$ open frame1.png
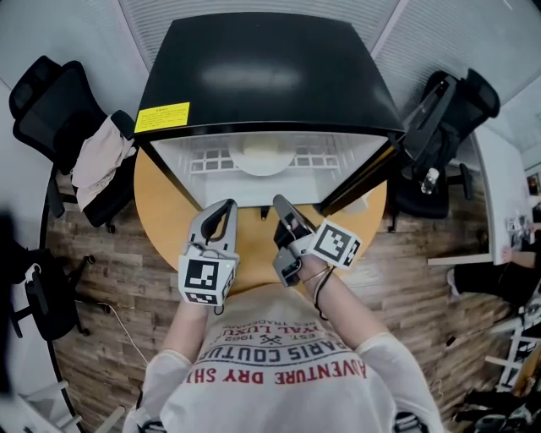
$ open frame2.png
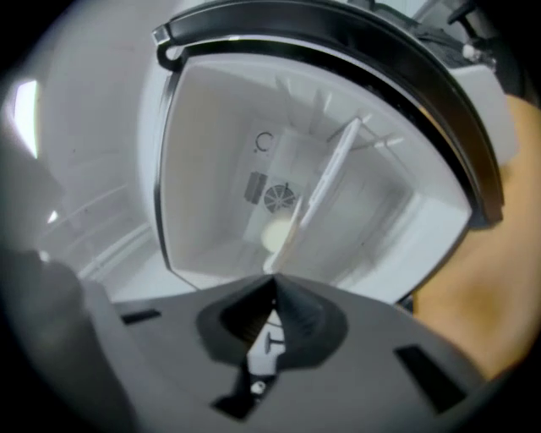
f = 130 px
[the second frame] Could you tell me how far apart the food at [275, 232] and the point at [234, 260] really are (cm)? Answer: approximately 18.1 cm
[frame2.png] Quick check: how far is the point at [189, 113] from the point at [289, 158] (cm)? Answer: approximately 21.9 cm
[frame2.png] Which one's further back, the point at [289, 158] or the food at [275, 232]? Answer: the point at [289, 158]
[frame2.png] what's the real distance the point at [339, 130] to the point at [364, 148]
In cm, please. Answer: approximately 5.0 cm
